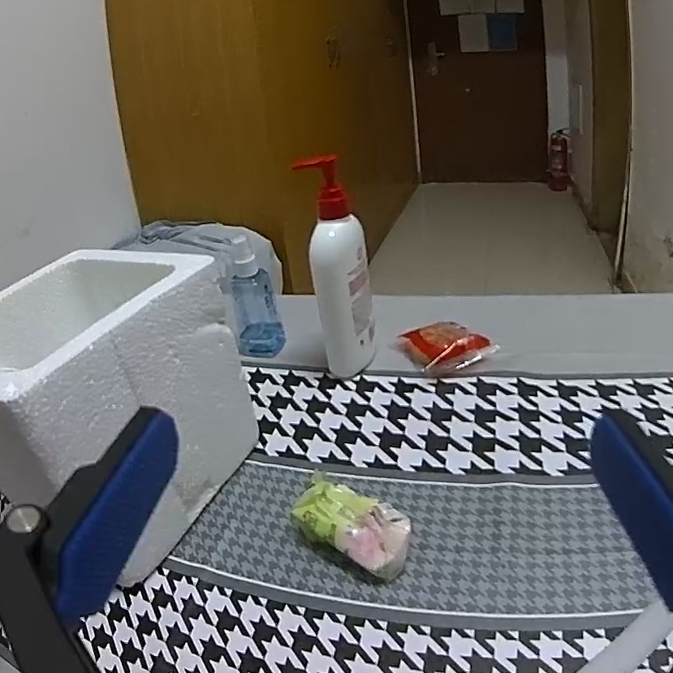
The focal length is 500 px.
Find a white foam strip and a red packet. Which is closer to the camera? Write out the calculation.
White foam strip: at (604, 667), depth ≈ 17.3 cm
Red packet: at (446, 347), depth ≈ 44.7 cm
Compare the depths: 17.3 < 44.7
Closer to the camera: white foam strip
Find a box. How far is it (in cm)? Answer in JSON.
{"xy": [90, 367], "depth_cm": 22.6}
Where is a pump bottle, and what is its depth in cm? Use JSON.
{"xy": [342, 298], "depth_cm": 42.9}
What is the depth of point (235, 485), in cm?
34.0
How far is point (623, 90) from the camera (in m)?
2.35
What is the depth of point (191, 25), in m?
1.37
